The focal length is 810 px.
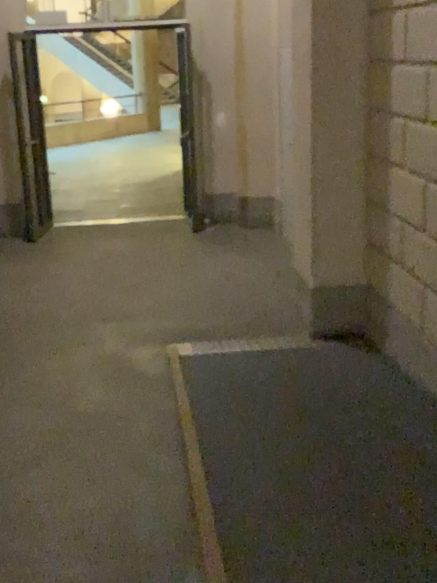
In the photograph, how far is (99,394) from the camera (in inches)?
184

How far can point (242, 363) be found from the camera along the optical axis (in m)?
4.87

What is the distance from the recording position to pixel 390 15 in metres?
4.45

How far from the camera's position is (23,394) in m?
4.67

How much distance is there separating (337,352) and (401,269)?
0.71 metres

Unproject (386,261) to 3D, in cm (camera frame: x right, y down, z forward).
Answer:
(103, -19, 506)

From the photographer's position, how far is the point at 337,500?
3.13 metres

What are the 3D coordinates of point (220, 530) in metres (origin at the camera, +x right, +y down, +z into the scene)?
(0.00, 0.83, 2.92)

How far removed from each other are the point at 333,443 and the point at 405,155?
164cm

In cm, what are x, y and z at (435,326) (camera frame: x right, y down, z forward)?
(106, 17, 409)

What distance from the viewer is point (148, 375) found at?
16.2 feet

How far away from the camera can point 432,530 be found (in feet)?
9.49

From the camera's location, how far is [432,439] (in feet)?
12.0

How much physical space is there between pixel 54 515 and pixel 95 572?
437 millimetres

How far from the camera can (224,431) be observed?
3.82m
